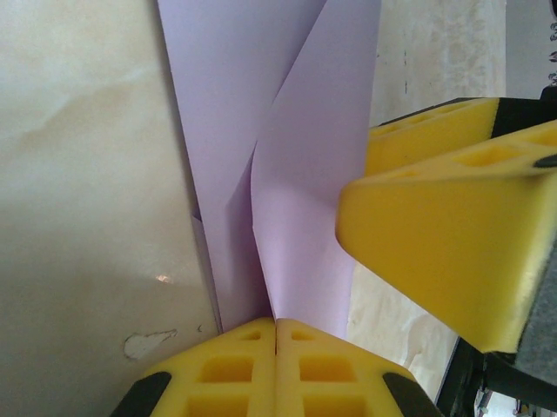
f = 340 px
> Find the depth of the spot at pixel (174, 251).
~7.6 cm.
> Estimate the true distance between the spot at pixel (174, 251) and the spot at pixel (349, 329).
~9.2 cm.
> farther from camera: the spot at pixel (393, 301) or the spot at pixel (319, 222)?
The spot at pixel (393, 301).
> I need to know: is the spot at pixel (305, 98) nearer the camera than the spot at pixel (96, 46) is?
No.
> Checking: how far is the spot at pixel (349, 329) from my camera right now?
~14.0 cm.
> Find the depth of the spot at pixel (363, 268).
~14.7 cm.
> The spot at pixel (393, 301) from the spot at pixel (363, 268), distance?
~4.2 cm.
